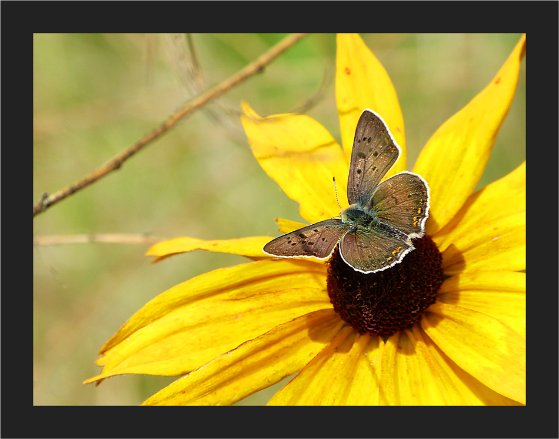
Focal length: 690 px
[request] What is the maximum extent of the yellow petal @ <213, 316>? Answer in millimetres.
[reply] About 43 mm.
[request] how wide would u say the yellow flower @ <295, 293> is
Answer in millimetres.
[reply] About 78 mm.
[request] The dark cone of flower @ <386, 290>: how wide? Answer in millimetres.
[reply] About 18 mm.
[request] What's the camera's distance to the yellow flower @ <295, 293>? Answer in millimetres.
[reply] About 116 mm.
